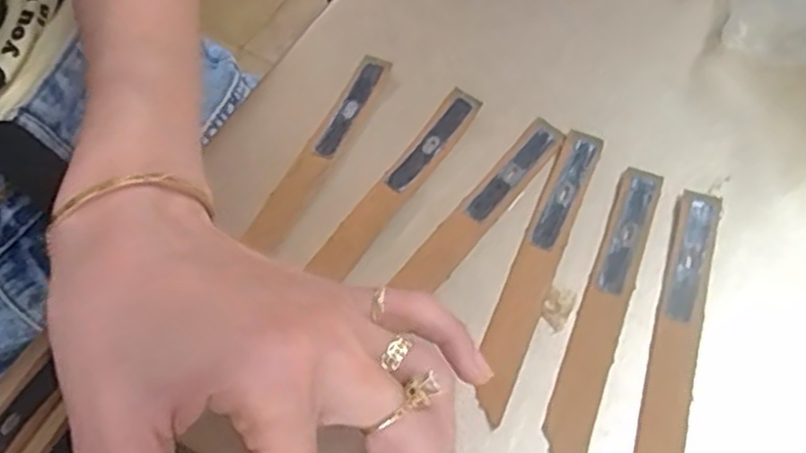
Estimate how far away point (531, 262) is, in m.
0.287
